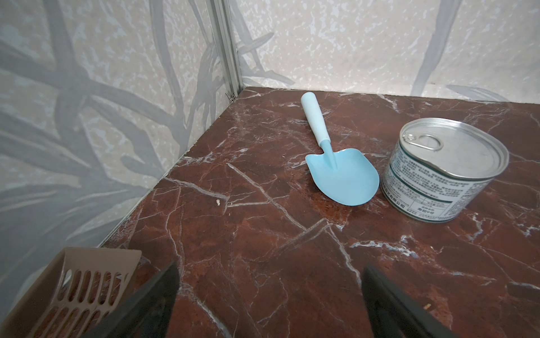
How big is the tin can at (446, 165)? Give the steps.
Actual size ≈ 9.3 cm
Edge pixels: (425, 221), (463, 123)
Size in pixels = √((463 - 425)² + (221 - 123)²) = 105 px
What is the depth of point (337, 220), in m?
0.196
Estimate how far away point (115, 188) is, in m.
0.271
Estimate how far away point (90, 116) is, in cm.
23.3
